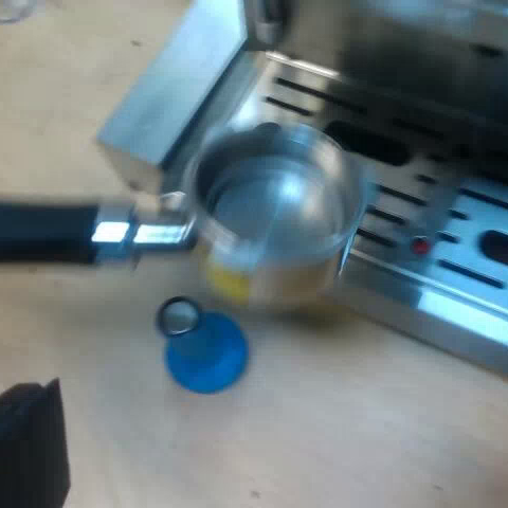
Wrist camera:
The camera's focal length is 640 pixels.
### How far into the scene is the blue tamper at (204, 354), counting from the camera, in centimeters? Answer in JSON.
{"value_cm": 36.1}

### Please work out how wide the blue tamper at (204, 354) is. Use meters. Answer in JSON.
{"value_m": 0.048}

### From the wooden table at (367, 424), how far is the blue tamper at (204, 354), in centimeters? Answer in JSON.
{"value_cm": 10.2}

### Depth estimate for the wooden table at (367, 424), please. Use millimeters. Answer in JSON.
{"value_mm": 372}

